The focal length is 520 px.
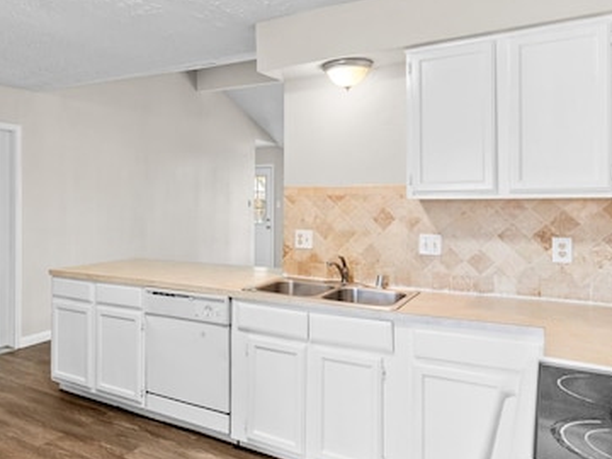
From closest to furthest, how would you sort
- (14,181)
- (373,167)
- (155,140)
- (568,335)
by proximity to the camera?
(568,335), (373,167), (14,181), (155,140)

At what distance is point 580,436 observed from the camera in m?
1.28

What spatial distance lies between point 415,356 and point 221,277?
1.28m

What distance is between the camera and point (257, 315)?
2796 millimetres

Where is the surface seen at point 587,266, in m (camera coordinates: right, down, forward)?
(1.30, 0.16, 2.76)

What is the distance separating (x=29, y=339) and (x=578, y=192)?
14.6 ft

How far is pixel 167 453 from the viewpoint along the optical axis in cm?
283

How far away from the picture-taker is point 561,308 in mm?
2650

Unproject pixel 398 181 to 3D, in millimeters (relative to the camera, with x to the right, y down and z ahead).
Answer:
(505, -286, 3088)

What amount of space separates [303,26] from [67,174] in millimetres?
3115

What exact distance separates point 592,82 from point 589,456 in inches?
70.0

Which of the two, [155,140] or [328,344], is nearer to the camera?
[328,344]

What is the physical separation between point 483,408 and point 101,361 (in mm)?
2250

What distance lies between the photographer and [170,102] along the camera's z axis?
6.21m

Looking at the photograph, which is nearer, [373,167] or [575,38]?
[575,38]

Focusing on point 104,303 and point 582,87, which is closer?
point 582,87

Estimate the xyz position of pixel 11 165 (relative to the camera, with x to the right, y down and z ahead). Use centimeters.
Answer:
(-271, -58, 435)

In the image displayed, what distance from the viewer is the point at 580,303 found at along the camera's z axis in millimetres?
2762

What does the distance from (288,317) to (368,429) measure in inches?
24.7

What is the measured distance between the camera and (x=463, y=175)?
2671mm

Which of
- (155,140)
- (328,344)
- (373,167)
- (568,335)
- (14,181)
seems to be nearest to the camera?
(568,335)

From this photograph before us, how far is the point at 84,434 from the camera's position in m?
2.96

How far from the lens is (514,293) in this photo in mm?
2880
